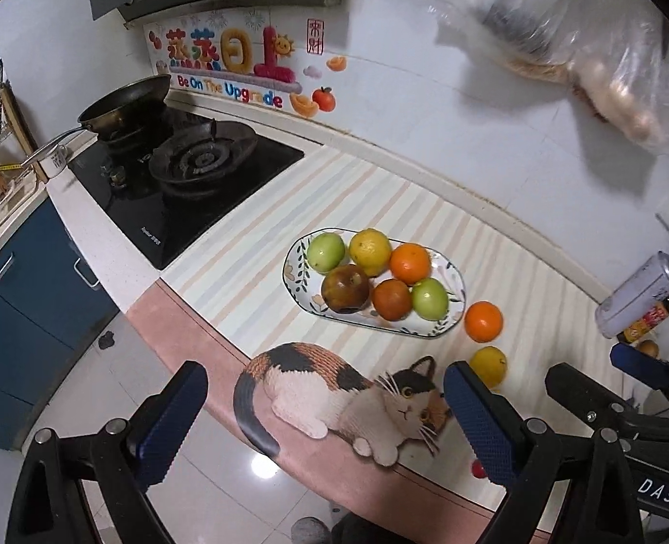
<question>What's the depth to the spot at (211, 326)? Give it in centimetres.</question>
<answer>It's roughly 40.1 centimetres from the lens.</answer>
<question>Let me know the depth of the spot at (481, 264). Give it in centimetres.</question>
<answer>Depth: 49.7 centimetres.</answer>
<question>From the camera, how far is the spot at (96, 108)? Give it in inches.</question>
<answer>23.8 inches, roughly.</answer>
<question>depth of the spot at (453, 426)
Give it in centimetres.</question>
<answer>Approximately 34.0 centimetres.</answer>
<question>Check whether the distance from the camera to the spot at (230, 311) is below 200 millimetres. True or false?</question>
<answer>False.</answer>
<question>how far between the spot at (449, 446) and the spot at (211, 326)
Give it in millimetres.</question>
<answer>Somewhere around 374 millimetres.</answer>
